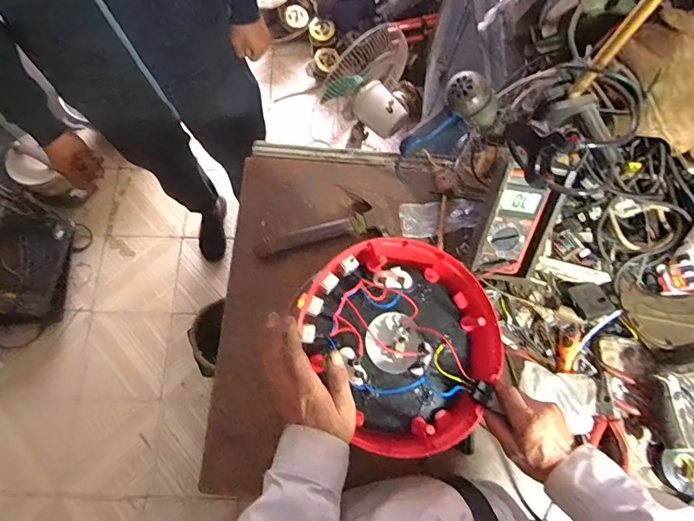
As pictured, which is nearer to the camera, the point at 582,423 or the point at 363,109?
the point at 582,423

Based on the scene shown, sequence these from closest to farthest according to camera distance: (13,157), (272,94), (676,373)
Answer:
(676,373) → (13,157) → (272,94)

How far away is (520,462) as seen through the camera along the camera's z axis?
52.0 cm

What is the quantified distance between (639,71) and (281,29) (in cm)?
154.3

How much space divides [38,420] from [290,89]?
5.075 ft

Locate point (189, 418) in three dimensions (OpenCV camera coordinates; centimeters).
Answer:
(-52.5, 52.4, 136.7)

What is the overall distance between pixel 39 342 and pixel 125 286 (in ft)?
1.063

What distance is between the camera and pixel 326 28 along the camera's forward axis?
5.945 feet

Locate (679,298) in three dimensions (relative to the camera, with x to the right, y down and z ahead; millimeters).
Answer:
(566, 65, 762)

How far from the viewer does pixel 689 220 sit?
0.740 m

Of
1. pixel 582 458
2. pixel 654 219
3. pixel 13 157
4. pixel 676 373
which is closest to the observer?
pixel 582 458

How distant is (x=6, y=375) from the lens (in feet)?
4.341

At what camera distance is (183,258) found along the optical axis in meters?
1.534

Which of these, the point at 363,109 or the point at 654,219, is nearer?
the point at 654,219

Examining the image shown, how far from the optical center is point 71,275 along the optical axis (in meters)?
1.449

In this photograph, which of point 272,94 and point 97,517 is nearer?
point 97,517

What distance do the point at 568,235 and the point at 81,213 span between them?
5.125ft

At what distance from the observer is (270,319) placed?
50.6 cm

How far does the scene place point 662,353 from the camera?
2.421 feet

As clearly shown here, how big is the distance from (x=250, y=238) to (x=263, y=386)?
0.258 meters

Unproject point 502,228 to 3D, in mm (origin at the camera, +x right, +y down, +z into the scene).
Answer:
(252, -52, 709)

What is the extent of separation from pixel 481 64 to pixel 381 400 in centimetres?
89.6

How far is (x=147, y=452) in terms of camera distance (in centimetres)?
132.0
